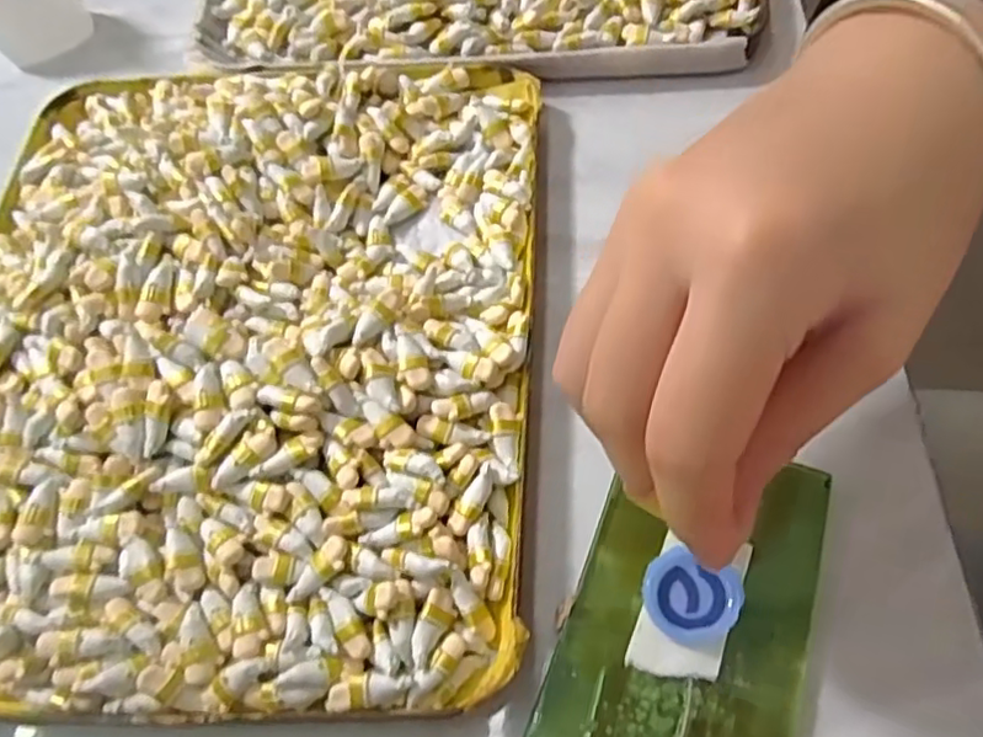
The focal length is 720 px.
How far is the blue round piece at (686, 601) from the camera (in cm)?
20.3
